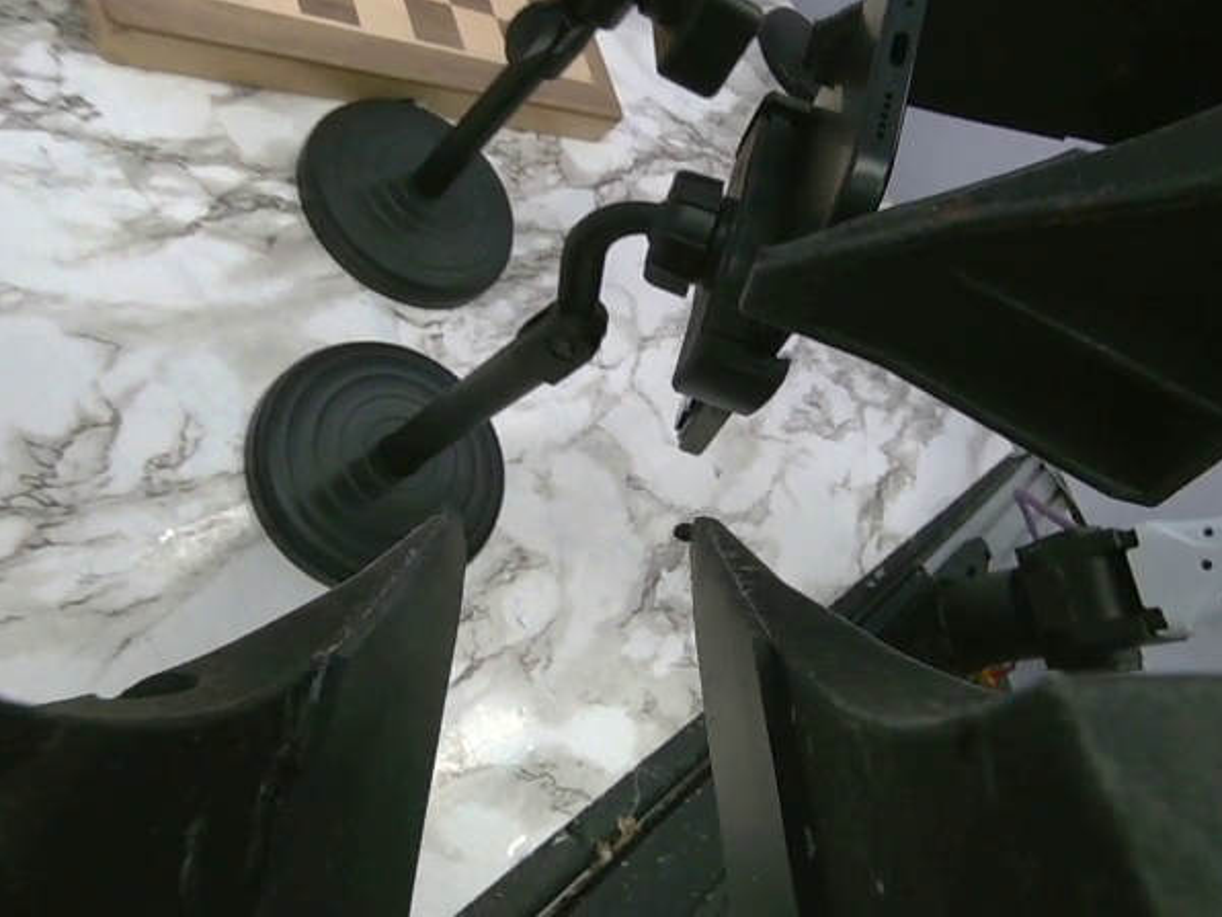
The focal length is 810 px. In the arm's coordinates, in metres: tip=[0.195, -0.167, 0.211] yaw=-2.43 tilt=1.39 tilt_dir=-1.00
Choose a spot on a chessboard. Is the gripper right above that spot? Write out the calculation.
Chessboard: pixel (343, 15)
Spot straight below the gripper: (252, 681)
Offset right in the picture ≈ -0.028 m (measured in the arm's xy plane; from this camera angle, the point appears right of the landing spot)
Offset up in the picture ≈ 0.309 m
Picture right, in the arm's axes = (cos(yaw), sin(yaw)) = (cos(-2.43), sin(-2.43)) = (-0.757, -0.653)
Picture up, in the arm's axes = (-sin(yaw), cos(yaw)) = (0.653, -0.757)
Move = offset right * picture right + offset up * picture up = -0.028 * (-0.757, -0.653) + 0.309 * (0.653, -0.757) = (0.223, -0.216) m
Goal = tip + move = (0.195, -0.167) + (0.223, -0.216) = (0.418, -0.383) m
Length of the move = sqrt(0.223^2 + (-0.216)^2) = 0.310 m
Lined up (within 0.02 m)? 0.310 >= 0.02, so no
